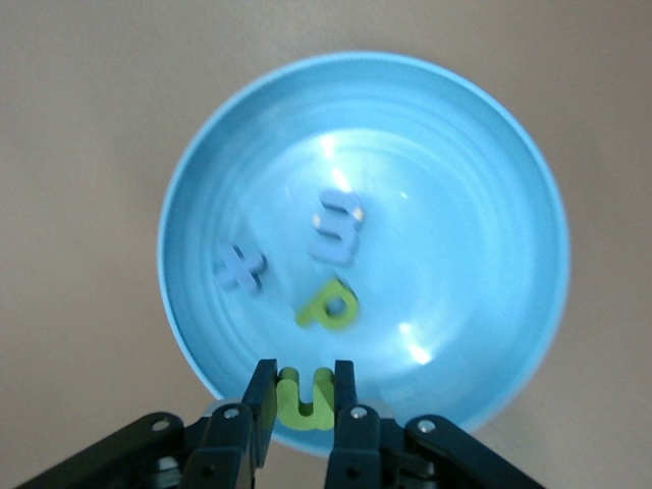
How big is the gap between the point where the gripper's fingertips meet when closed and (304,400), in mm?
45

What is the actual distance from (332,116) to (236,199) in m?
0.066

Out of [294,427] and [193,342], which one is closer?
[294,427]

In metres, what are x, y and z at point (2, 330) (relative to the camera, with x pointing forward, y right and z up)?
(0.233, -0.195, -0.049)

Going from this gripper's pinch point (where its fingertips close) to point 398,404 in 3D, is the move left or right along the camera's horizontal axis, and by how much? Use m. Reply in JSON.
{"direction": "right", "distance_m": 0.048}

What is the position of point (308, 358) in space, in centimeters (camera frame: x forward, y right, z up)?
(21.7, -1.2, -6.0)

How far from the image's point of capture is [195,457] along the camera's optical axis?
0.297ft

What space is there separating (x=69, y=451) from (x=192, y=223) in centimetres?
16.4

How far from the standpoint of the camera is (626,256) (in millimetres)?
209

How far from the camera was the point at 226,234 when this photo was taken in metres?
0.212

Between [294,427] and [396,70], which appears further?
[396,70]

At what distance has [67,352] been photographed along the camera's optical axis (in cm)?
23.2

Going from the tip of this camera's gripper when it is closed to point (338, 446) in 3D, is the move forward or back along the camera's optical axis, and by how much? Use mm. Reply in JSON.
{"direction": "back", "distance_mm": 68}

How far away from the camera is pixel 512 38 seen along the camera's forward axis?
0.662 ft

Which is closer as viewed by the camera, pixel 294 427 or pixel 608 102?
pixel 294 427

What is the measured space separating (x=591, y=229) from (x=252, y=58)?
20.3cm

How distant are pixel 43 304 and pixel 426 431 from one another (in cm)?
23.1

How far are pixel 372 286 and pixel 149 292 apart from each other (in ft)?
0.418

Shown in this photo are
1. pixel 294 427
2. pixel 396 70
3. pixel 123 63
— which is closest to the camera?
pixel 294 427

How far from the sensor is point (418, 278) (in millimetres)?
210

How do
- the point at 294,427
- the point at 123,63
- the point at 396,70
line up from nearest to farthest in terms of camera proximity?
1. the point at 294,427
2. the point at 396,70
3. the point at 123,63

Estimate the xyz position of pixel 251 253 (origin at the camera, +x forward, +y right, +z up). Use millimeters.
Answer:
(214, -42, -2)

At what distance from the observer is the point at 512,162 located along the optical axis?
0.630 feet

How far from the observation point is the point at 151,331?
8.98 inches

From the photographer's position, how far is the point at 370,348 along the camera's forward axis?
8.46 inches

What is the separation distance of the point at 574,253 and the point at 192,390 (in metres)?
0.227

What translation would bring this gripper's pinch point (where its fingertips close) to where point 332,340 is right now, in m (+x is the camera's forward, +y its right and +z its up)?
(0.051, 0.012, 0.012)
